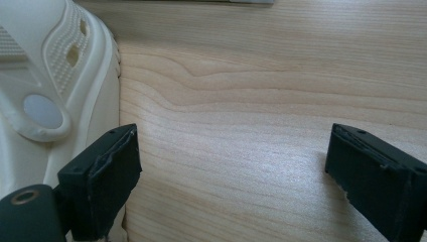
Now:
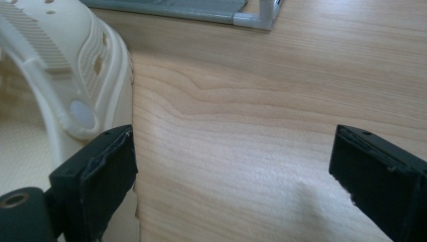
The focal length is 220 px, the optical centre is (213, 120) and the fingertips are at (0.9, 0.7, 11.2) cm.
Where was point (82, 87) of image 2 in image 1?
[46, 79]
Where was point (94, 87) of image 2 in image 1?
[66, 79]
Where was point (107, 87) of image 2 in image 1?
[84, 79]
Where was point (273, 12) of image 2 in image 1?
out of view
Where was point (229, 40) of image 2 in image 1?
[225, 19]
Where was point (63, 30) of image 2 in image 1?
[25, 15]
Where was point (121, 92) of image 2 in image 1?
[103, 85]
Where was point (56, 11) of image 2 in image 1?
out of view
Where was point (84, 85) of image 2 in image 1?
[51, 77]
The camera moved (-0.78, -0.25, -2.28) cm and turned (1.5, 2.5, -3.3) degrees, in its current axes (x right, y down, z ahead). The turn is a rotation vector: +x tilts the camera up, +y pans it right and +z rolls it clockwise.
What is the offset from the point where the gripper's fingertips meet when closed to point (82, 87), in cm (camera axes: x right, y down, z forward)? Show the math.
Same point in image 1: (46, 79)
Lens distortion: small
Without the rotation = (46, 79) rotated by (-1.5, -2.5, 3.3) degrees = (34, 74)
Shift in x = 34 - 82 = -48 px
Pixels from centre = 34 - 213 = -179 px
Depth = (focal length * move right - pixels from centre * move ahead) / shift = (220 * (-0.78) - (-179) * (-2.28)) / (-48) = (-171.6 - 408.12) / (-48) = -579.72 / (-48) = 12.1 cm
Right of the camera = (x - centre x) * depth / focal length = (82 - 213) * 12.1 / 220 = -7.2 cm
Down from the camera = (y - centre y) * depth / focal length = (87 - 120) * 12.1 / 220 = -1.8 cm
From the fingertips = (right, down, depth) - fingertips = (-7.2, -1.8, 12.1) - (0.9, 0.7, 11.2) = (-8.1, -2.5, 0.9) cm
If I closed now, would that point be between the fingertips? no
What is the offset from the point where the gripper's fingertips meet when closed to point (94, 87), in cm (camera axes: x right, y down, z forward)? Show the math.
Same point in image 1: (66, 79)
Lens distortion: small
Without the rotation = (66, 79) rotated by (-1.5, -2.5, 3.3) degrees = (55, 75)
Shift in x = 55 - 94 = -39 px
Pixels from centre = 55 - 213 = -158 px
Depth = (focal length * move right - pixels from centre * move ahead) / shift = (220 * (-0.78) - (-158) * (-2.28)) / (-39) = (-171.6 - 360.24) / (-39) = -531.84 / (-39) = 13.6 cm
Right of the camera = (x - centre x) * depth / focal length = (94 - 213) * 13.6 / 220 = -7.4 cm
Down from the camera = (y - centre y) * depth / focal length = (87 - 120) * 13.6 / 220 = -2.0 cm
From the fingertips = (right, down, depth) - fingertips = (-7.4, -2.0, 13.6) - (0.9, 0.7, 11.2) = (-8.3, -2.7, 2.4) cm
If I closed now, would that point be between the fingertips? no
